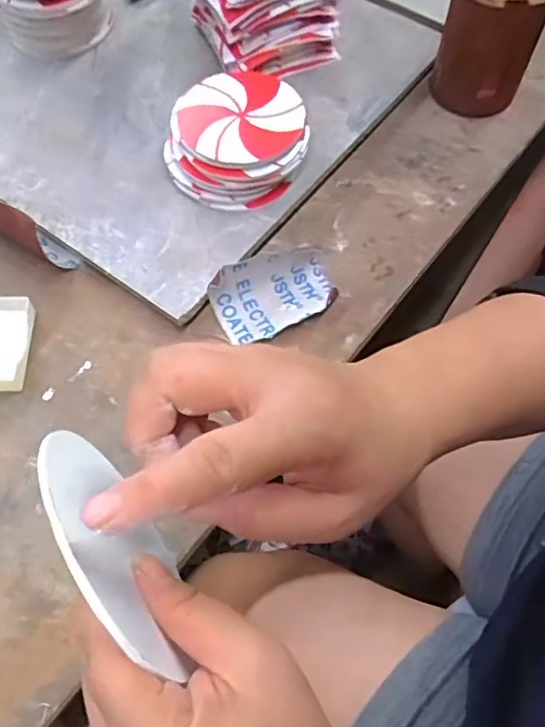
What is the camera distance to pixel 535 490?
462mm

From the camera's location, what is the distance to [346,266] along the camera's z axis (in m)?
0.501

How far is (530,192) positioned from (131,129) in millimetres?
572

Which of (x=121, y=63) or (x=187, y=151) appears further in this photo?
(x=121, y=63)

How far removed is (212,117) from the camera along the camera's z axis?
0.504 metres

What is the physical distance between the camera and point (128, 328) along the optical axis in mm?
474

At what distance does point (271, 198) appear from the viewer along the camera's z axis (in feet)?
1.667

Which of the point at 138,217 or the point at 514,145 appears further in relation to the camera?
the point at 514,145

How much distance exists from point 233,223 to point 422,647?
35.5 centimetres

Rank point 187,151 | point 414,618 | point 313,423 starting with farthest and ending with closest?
point 187,151, point 414,618, point 313,423

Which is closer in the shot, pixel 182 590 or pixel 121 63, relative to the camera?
pixel 182 590

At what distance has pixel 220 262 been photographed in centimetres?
48.2

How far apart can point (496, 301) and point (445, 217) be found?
0.788 feet

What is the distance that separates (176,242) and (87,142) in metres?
0.142

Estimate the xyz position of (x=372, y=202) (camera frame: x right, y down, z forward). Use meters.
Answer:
(0.084, -0.133, 0.536)

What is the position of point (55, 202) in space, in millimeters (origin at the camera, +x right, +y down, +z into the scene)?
(-184, -131, 509)

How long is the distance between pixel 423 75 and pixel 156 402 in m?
0.530

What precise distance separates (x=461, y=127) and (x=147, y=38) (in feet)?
1.027

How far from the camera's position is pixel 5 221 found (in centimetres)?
47.1

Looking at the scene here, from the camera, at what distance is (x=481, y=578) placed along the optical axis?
1.586 feet

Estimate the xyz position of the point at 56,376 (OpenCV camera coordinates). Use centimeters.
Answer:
(-16.7, 1.3, 45.2)

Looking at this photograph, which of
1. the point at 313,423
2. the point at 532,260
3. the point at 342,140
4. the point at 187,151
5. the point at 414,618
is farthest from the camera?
the point at 532,260

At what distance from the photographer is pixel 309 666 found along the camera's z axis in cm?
38.0
